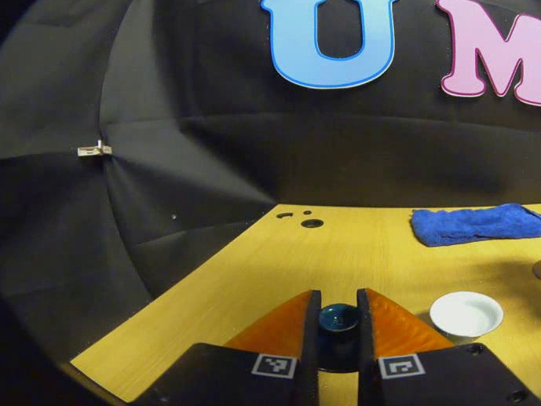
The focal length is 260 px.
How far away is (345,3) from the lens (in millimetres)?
382

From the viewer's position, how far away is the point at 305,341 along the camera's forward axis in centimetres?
8.5

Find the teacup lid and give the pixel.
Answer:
[338, 319]

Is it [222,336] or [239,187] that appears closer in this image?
[222,336]

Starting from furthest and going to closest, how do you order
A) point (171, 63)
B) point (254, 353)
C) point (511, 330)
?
point (171, 63)
point (511, 330)
point (254, 353)

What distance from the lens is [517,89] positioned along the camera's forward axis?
31.0 cm

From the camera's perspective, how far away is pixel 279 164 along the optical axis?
0.652 m

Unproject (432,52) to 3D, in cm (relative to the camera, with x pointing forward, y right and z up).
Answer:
(37.1, 33.5, 37.8)

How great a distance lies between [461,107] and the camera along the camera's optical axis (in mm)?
406

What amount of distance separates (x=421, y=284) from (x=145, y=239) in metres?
0.697

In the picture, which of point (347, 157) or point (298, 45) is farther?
point (347, 157)

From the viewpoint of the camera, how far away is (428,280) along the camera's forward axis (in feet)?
1.017

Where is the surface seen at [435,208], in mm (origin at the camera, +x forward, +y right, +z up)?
(559, 429, -26)

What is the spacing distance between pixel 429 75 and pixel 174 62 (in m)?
0.686

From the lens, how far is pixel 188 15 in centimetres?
51.3

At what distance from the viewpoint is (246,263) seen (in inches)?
17.72

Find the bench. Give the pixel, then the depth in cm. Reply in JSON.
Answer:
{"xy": [380, 259], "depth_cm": 40.5}

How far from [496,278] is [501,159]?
38.8cm

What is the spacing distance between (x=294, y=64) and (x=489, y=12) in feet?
1.717
